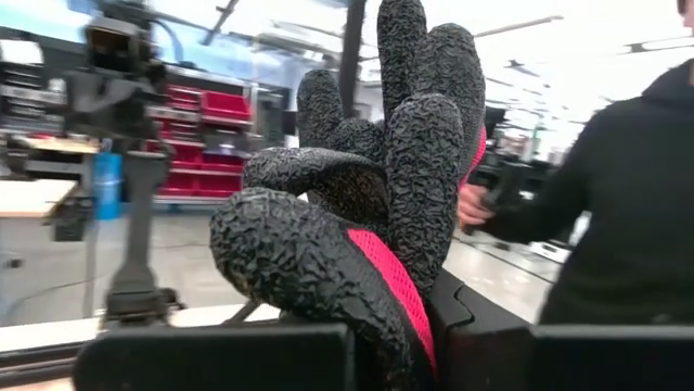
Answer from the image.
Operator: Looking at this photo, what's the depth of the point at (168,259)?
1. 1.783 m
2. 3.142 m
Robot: 2
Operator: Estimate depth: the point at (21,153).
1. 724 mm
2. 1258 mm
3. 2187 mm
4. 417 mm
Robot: 3
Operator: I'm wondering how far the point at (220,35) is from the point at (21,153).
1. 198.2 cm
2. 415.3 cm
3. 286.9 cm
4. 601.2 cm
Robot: 3
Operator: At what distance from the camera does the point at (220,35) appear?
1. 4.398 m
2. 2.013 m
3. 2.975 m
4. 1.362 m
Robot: 1
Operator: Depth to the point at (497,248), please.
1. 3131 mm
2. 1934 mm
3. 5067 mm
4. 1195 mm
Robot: 3
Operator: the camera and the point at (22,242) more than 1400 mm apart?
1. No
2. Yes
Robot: 2
